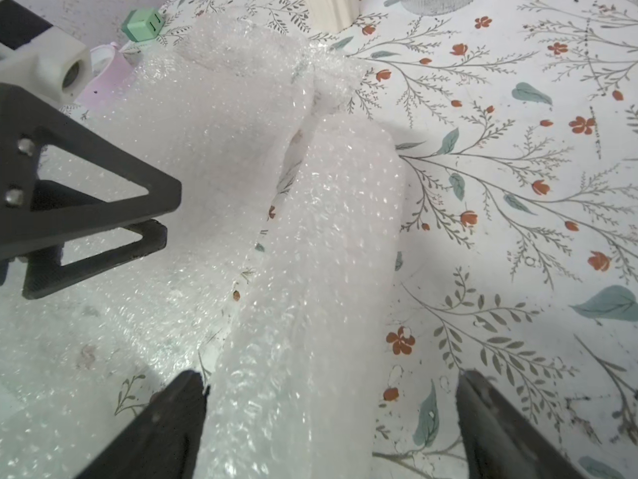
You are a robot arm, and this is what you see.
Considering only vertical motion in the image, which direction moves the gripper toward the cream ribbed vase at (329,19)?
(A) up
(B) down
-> A
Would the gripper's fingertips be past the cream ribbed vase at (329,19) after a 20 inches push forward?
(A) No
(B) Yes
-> B
